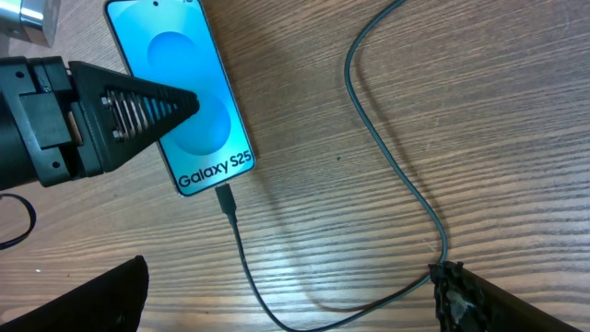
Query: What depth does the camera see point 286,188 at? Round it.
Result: About 26 centimetres.
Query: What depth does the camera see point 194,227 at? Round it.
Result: About 31 centimetres.
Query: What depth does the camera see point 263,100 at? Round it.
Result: About 25 centimetres.
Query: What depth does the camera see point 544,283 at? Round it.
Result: About 21 centimetres.
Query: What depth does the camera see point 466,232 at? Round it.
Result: About 22 centimetres.
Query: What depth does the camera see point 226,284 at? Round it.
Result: About 32 centimetres.
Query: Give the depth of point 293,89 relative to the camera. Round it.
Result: About 24 centimetres.
